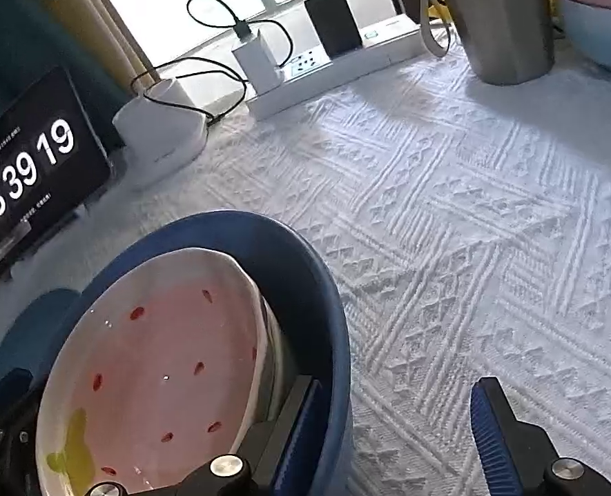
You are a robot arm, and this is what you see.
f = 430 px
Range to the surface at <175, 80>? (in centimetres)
43.8

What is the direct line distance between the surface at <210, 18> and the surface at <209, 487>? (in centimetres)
214.7

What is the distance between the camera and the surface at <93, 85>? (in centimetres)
46.1

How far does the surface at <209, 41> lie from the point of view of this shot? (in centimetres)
188.1

